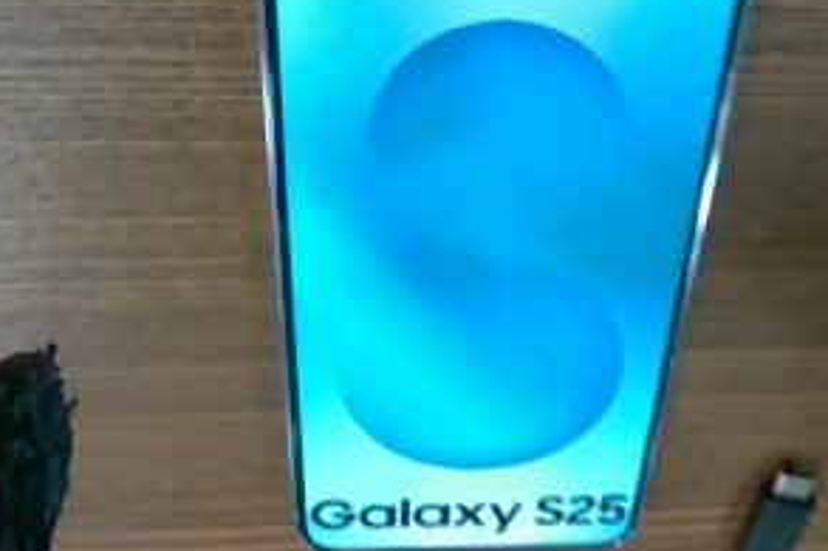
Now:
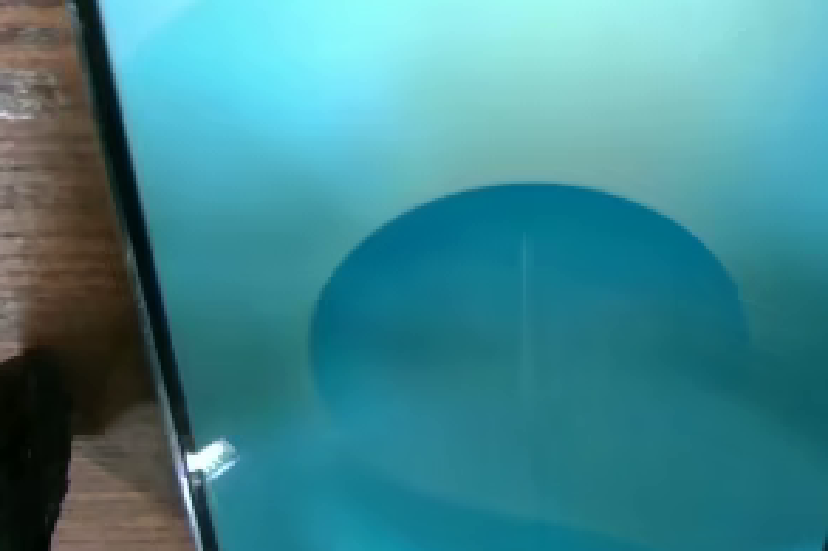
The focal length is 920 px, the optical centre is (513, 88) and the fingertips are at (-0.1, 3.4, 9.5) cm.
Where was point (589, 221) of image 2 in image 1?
[538, 45]
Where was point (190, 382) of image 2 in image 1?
[292, 151]
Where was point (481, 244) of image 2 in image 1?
[476, 58]
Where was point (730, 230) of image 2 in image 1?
[616, 50]
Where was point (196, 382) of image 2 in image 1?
[296, 156]
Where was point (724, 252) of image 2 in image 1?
[613, 65]
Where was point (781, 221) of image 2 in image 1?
[644, 46]
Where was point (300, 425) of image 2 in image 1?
[359, 187]
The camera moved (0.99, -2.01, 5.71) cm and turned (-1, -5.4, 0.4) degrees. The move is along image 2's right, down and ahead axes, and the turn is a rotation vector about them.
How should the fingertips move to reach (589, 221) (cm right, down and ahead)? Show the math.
Match in image 1: (538, 45)
Lens distortion: small
Corrected for the turn = (538, 45) rotated by (1, 5.4, -0.4) degrees = (625, 28)
Shift in y = 28 − 221 = -193 px
Pixels from centre = 28 − 88 = -60 px
Depth = (focal length × move down − pixels from centre × move ahead) / shift = (920 × (-2.01) − (-60) × 5.71) / (-193) = (-1849.2 − (-342.6)) / (-193) = -1506.6 / (-193) = 7.8 cm
Right of the camera = (x − centre x) × depth / focal length = (589 − 513) × 7.8 / 920 = 0.6 cm
Down from the camera = (y − centre y) × depth / focal length = (221 − 88) × 7.8 / 920 = 1.1 cm
Offset = (right, down, depth) − fingertips = (0.6, 1.1, 7.8) − (-0.1, 3.4, 9.5) = (0.7, -2.3, -1.7) cm
Between the fingers? no
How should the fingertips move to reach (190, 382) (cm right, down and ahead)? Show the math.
Match in image 1: (292, 151)
Lens distortion: small
Corrected for the turn = (292, 151) rotated by (1, 5.4, -0.4) degrees = (383, 135)
Shift in y = 135 − 382 = -247 px
Pixels from centre = 135 − 88 = 47 px
Depth = (focal length × move down − pixels from centre × move ahead) / shift = (920 × (-2.01) − 47 × 5.71) / (-247) = (-1849.2 − 268.37) / (-247) = -2117.57 / (-247) = 8.6 cm
Right of the camera = (x − centre x) × depth / focal length = (190 − 513) × 8.6 / 920 = -3.0 cm
Down from the camera = (y − centre y) × depth / focal length = (382 − 88) × 8.6 / 920 = 2.7 cm
Offset = (right, down, depth) − fingertips = (-3.0, 2.7, 8.6) − (-0.1, 3.4, 9.5) = (-2.9, -0.7, -0.9) cm
Between the fingers? maybe
